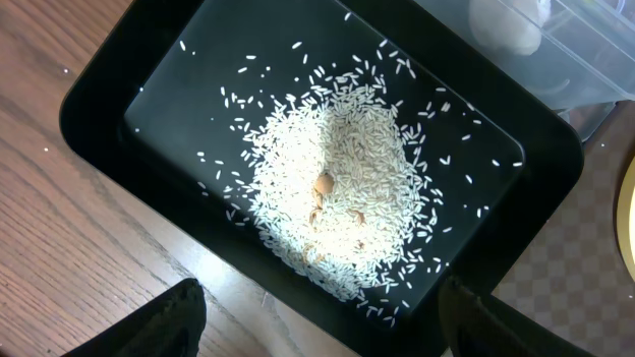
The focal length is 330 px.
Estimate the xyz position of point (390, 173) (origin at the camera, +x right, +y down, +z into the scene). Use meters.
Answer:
(0.050, -0.004, 0.229)

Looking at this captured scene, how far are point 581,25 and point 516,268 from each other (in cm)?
16.5

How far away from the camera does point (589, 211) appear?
0.772ft

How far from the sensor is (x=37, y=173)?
232 millimetres

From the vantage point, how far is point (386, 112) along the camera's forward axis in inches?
8.98

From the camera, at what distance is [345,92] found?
22.7cm

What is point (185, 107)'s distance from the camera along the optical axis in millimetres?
227

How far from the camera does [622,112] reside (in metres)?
0.230

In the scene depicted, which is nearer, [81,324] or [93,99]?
[93,99]

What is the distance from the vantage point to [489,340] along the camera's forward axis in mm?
71

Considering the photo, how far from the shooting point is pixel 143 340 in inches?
2.60

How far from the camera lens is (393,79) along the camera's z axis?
22.7 centimetres

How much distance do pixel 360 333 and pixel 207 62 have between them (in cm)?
21.2

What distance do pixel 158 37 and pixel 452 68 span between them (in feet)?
0.631

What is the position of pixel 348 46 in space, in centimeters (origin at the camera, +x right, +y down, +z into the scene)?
(2.1, -9.0, 22.6)

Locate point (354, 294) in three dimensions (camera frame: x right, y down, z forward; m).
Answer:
(0.027, 0.083, 0.237)

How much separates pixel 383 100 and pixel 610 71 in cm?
11.9

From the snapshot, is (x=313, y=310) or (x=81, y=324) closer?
(x=313, y=310)

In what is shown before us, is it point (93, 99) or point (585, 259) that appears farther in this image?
point (585, 259)

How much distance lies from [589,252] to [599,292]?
1.23 inches

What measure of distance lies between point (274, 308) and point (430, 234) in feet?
0.410
